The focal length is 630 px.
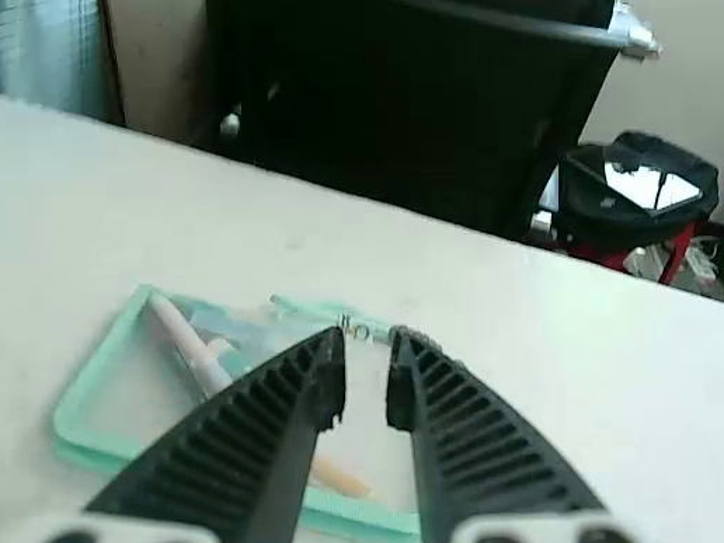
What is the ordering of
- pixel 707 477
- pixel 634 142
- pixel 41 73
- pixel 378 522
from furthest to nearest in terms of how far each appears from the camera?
pixel 634 142 → pixel 41 73 → pixel 707 477 → pixel 378 522

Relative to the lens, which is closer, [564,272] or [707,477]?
[707,477]

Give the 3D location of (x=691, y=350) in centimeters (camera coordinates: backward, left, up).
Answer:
(-51.6, -27.0, -6.4)

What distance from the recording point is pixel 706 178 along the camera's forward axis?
1506mm

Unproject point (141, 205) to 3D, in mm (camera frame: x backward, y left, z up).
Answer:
(-528, 183, 55)

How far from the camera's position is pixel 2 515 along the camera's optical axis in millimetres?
310

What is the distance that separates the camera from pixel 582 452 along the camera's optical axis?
0.409 m

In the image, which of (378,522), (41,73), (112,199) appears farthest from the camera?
(41,73)

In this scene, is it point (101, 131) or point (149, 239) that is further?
point (101, 131)

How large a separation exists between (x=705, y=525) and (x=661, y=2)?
1983 millimetres

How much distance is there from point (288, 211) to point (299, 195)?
29 millimetres

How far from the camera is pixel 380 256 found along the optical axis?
1.746ft

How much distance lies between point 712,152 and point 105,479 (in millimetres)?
2306

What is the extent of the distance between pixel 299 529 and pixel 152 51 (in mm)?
1164

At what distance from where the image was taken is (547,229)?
0.929 meters

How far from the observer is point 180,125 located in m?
1.461

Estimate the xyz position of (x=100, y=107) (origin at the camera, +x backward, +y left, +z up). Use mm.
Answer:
(-1262, 518, 326)

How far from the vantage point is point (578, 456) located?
1.331ft

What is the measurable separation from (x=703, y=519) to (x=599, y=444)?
0.233ft

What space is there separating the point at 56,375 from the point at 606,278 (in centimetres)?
45.1

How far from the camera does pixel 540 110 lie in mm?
741

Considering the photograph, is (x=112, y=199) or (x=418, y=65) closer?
(x=112, y=199)

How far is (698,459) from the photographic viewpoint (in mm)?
425
